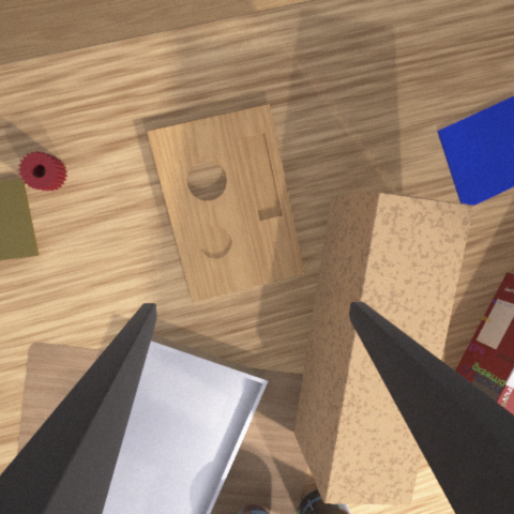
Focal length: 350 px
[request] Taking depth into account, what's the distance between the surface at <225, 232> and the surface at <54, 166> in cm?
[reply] about 15.4 centimetres
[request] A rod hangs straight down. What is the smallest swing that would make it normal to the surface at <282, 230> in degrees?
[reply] about 0°
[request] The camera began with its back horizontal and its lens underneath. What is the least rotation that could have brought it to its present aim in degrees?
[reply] about 13°
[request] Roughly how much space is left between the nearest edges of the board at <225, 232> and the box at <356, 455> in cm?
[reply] about 1.6 centimetres
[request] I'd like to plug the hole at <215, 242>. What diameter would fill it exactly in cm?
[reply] about 3.0 centimetres
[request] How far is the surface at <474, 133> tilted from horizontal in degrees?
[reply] about 0°
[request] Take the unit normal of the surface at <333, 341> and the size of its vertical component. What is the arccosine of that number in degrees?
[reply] about 90°
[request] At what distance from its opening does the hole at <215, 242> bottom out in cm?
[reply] about 0.3 centimetres
